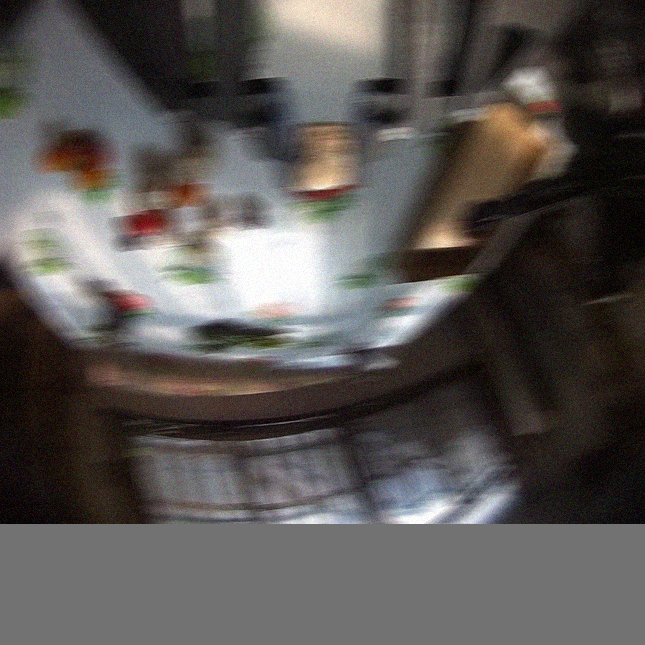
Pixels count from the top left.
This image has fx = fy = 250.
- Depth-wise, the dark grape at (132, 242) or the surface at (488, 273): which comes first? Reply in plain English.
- Going with the dark grape at (132, 242).
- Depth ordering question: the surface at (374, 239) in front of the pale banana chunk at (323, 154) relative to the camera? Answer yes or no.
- no
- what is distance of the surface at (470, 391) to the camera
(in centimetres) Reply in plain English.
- About 158.7 centimetres from the camera.
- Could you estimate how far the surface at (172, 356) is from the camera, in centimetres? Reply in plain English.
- It's roughly 45.3 centimetres from the lens.
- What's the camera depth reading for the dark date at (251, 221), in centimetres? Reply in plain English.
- Looks like 24.2 centimetres.
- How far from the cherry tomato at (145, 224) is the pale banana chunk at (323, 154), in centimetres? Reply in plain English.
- 20.5 centimetres
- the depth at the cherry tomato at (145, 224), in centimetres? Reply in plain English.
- About 19.8 centimetres.
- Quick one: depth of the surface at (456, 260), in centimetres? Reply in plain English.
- Maybe 43.1 centimetres.
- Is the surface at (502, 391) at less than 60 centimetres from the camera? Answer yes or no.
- no
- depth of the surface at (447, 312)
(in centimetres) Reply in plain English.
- It's 187.1 centimetres away.
